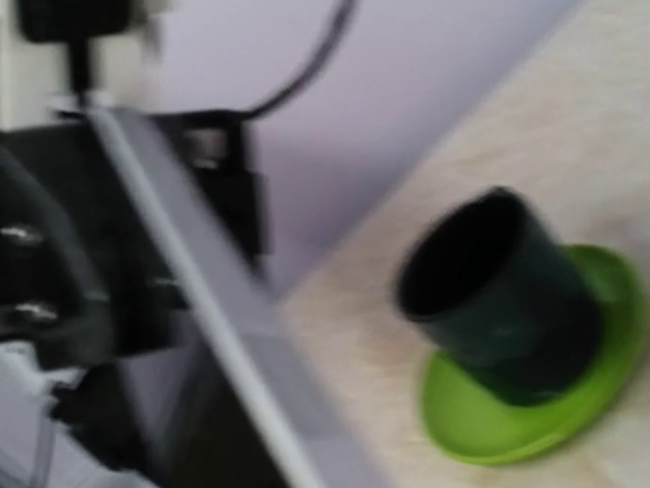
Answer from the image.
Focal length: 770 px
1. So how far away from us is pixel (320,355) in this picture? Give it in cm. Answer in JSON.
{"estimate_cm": 62.4}
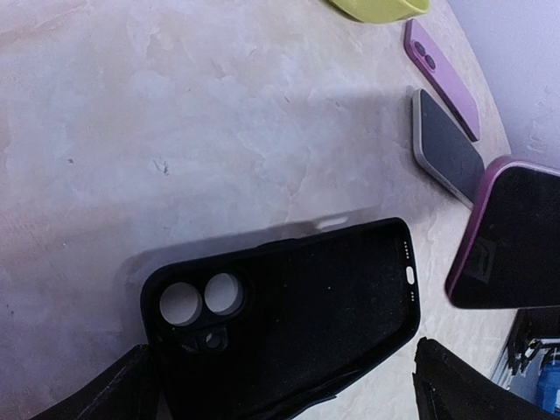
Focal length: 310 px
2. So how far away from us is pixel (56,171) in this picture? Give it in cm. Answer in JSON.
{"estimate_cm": 8.8}
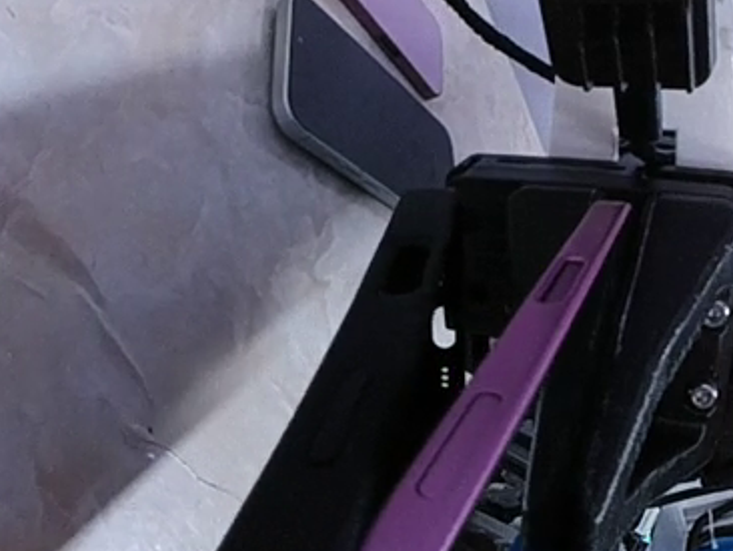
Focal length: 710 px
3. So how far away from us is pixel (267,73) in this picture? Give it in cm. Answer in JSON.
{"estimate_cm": 26.7}
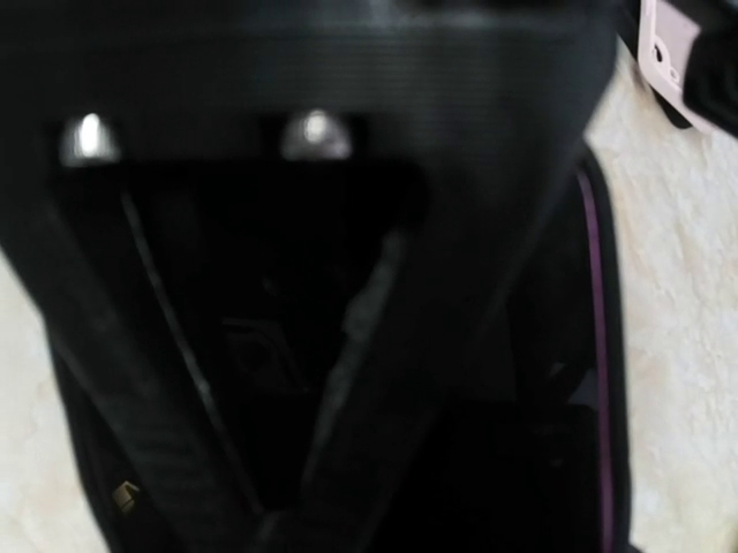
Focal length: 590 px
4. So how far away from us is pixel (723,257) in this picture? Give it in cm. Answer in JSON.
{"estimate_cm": 33.6}
